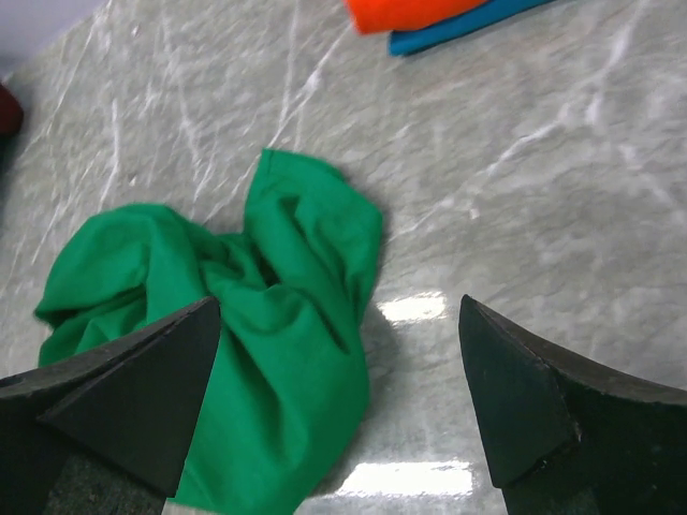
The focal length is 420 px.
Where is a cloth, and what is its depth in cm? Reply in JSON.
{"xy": [292, 279], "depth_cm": 27.6}
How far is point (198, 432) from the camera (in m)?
0.25
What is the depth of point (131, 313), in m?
0.30
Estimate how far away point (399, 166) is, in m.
0.30
